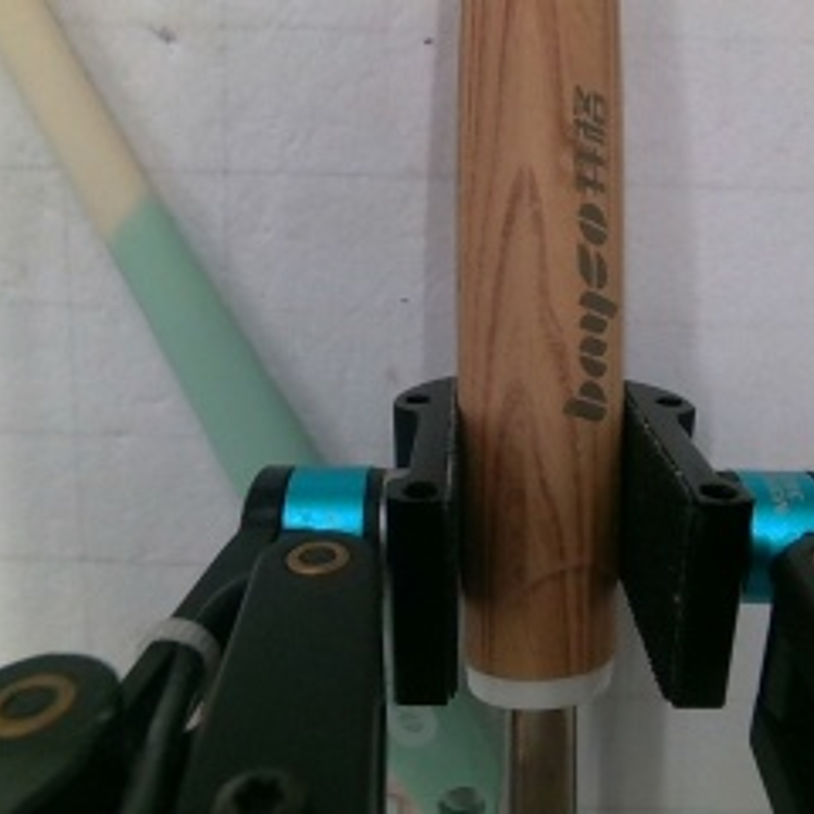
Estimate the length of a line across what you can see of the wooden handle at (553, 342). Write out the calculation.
Physical size ≈ 1.8 cm
Endpoints: (459, 342), (622, 342)
Size in the image = 622 − 459 = 163 px
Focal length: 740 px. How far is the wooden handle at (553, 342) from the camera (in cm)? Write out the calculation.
Distance from the camera = focal length × physical size / size in the image = 740 × 1.8 / 163 = 8.2 cm
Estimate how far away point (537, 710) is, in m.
0.08
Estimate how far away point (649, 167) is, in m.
0.10
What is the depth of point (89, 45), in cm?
10.3
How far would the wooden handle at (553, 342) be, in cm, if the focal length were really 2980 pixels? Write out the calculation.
Distance from the camera = focal length × physical size / size in the image = 2980 × 1.8 / 163 = 32.9 cm
